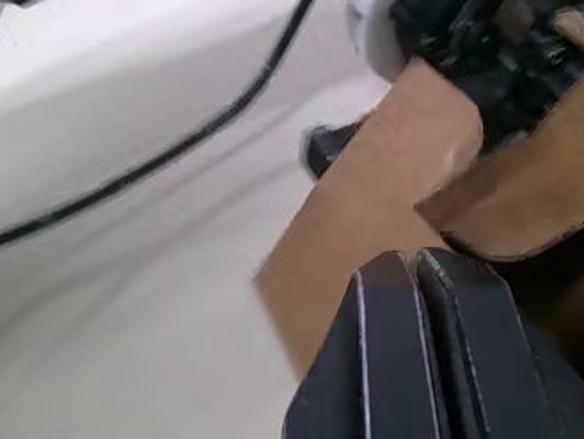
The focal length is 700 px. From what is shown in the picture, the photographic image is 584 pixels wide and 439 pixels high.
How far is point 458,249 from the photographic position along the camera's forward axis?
4.12 inches

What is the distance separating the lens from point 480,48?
5.98 inches

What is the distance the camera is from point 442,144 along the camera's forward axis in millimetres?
118

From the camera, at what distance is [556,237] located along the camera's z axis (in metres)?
0.10

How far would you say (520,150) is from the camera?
4.34 inches

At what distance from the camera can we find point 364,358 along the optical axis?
67 millimetres

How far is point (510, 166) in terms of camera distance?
110 mm

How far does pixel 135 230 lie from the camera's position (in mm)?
254

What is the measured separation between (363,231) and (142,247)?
0.468ft

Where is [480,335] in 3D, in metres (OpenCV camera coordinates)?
(0.019, 0.012, 0.069)

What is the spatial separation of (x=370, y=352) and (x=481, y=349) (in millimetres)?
11

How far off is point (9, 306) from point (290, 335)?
0.505 feet

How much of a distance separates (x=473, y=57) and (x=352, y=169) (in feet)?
0.15

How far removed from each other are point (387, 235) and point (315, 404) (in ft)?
0.17

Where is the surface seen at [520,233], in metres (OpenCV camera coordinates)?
(0.034, 0.002, 0.101)

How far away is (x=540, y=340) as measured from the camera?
0.07 meters

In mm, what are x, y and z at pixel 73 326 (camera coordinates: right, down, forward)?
(-73, 36, 240)
